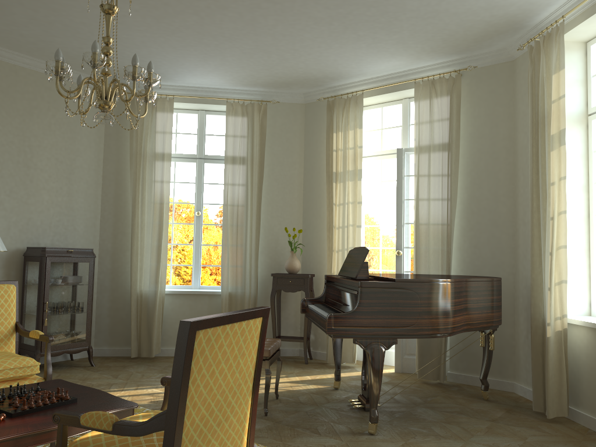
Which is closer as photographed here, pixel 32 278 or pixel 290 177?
pixel 32 278

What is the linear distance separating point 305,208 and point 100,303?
2.99m

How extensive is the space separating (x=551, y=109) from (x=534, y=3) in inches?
37.0

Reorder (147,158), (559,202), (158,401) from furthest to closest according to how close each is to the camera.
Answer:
(147,158), (158,401), (559,202)

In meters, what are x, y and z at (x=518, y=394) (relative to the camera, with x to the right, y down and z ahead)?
(2.22, 1.73, 5.20)

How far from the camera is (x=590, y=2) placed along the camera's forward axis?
4319mm

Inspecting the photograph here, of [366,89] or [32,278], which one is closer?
[32,278]

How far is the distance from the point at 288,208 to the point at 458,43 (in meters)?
3.00

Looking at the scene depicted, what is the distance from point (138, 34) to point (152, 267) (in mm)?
2828

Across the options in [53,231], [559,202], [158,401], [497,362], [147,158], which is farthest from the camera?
[147,158]

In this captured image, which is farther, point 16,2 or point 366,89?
point 366,89

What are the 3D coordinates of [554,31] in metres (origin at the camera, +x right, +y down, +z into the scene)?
(2.25, -1.68, 4.53)

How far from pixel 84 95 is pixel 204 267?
412cm

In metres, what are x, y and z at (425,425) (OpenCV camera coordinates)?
(1.02, 1.63, 4.15)

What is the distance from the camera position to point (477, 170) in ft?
18.7

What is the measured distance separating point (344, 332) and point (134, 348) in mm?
3673

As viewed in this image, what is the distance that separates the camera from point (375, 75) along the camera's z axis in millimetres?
6402

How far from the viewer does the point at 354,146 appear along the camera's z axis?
6.49 meters

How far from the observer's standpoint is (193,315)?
687 cm

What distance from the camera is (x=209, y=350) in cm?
200

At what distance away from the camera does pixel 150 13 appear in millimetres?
4887

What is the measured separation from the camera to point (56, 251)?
579 centimetres

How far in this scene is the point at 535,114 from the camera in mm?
4785
